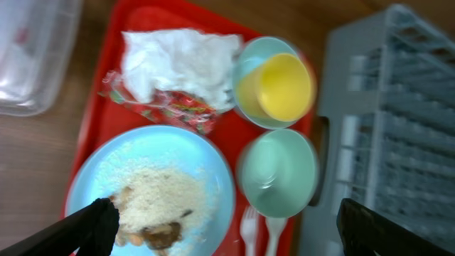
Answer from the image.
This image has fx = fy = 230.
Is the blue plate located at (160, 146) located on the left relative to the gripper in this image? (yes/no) Yes.
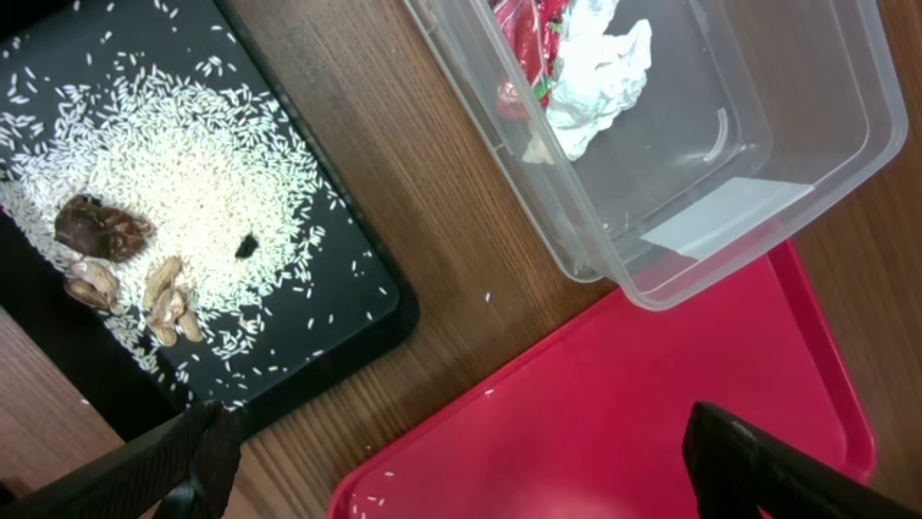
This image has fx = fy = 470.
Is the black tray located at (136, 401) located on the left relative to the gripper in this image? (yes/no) Yes.
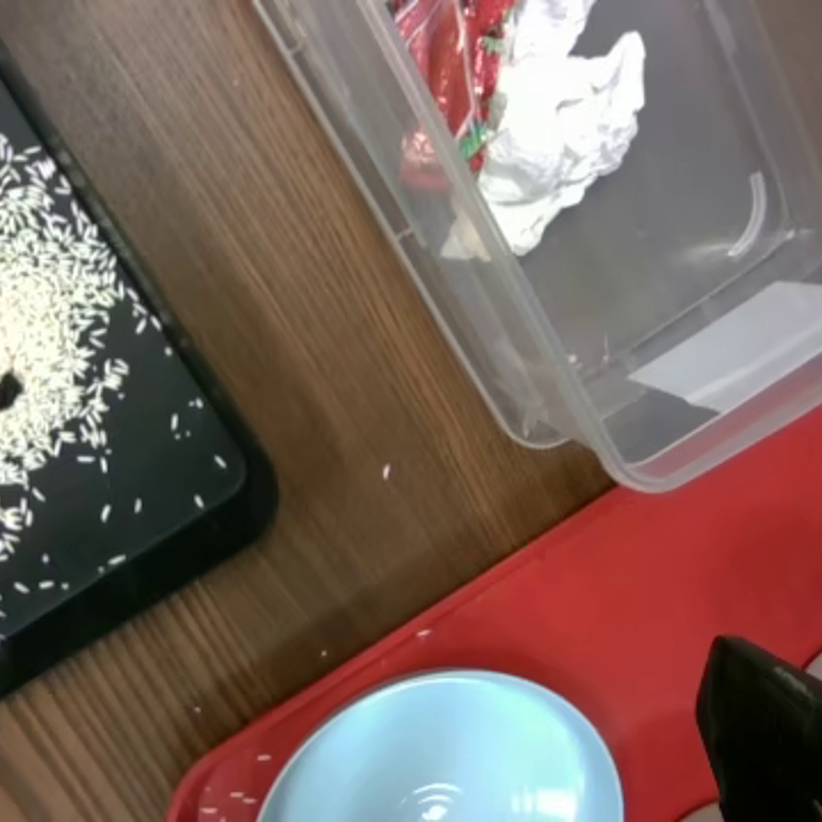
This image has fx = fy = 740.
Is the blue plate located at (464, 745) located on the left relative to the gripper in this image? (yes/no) No.
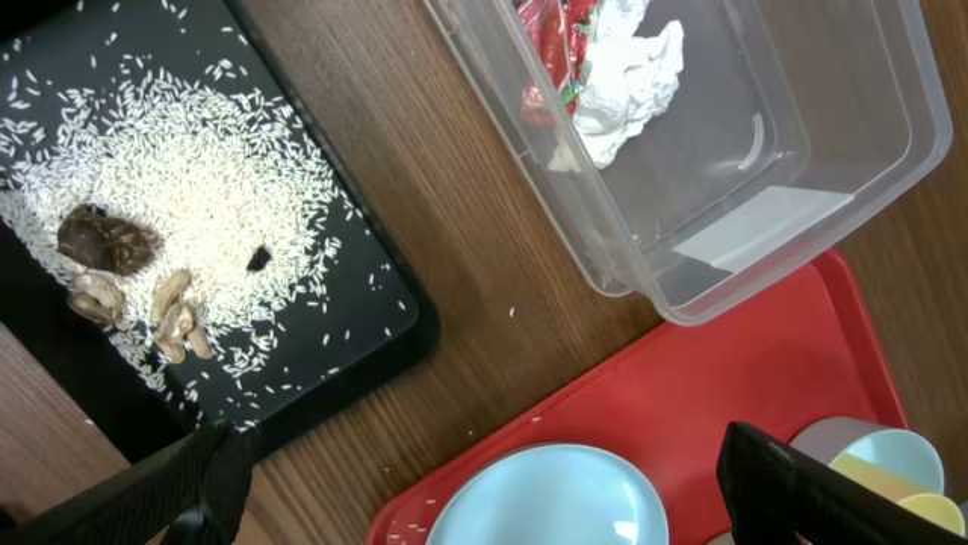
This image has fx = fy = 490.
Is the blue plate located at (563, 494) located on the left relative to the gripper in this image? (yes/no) No.
